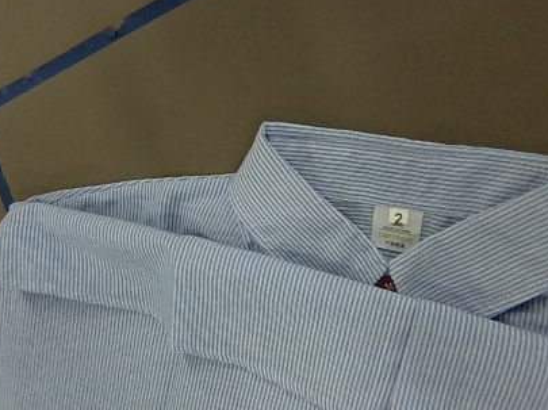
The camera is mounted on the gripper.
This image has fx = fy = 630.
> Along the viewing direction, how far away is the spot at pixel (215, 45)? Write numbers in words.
Fourteen inches
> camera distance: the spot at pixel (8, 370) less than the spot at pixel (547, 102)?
No
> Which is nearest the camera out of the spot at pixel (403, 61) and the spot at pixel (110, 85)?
The spot at pixel (403, 61)
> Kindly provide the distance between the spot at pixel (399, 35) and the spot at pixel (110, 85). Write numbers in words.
Seven inches
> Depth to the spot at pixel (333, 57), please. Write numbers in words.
Thirteen inches
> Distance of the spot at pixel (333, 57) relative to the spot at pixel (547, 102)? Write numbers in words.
Four inches
